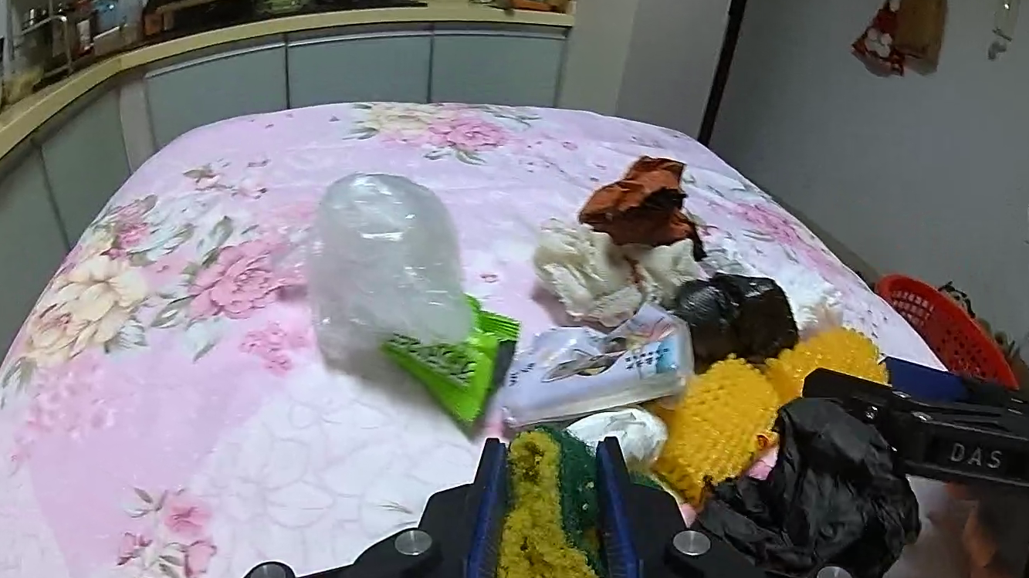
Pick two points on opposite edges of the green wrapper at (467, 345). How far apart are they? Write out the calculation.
Actual span ≈ 4.5 cm
Edge pixels: (425, 389), (497, 315)
Span in pixels = sqrt((497 - 425)^2 + (389 - 315)^2) = 103 px
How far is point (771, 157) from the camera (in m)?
2.157
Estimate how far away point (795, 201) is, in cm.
211.4
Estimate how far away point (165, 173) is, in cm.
30.8
